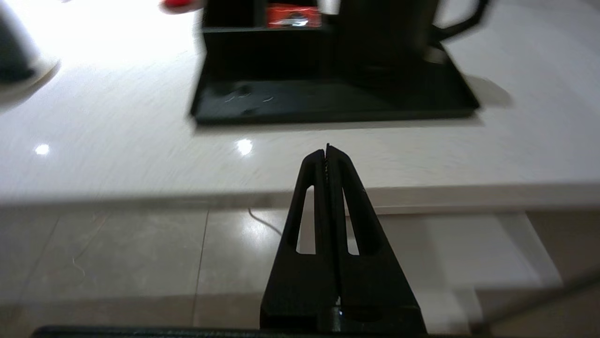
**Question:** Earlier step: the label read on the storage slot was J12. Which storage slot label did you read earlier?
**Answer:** J12

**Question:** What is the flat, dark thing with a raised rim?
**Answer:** It is a black tray.

**Question:** I want to know how far the black tray @ (328, 100) is from the camera. (Unit: cm) Number only.
**Answer:** 38.8

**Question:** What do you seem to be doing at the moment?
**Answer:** Approaching items on a counter

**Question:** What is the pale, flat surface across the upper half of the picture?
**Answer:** Countertop

